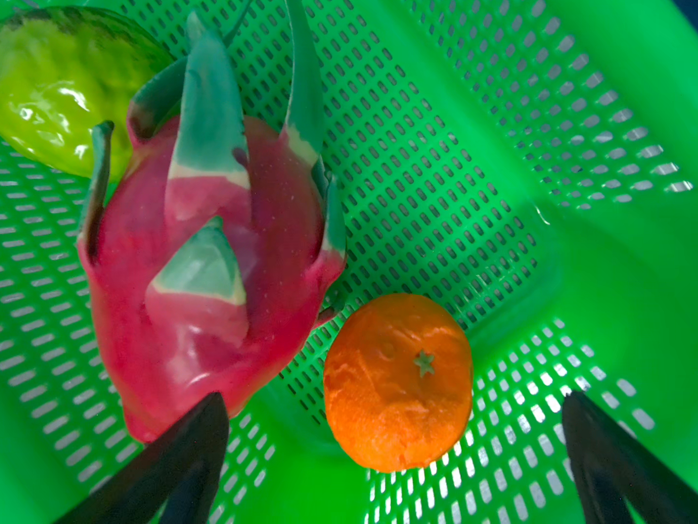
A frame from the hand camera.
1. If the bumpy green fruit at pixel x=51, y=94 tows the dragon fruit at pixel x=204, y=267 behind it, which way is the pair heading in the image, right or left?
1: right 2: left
2: left
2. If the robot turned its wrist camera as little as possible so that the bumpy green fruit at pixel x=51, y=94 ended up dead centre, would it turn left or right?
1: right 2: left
2: left
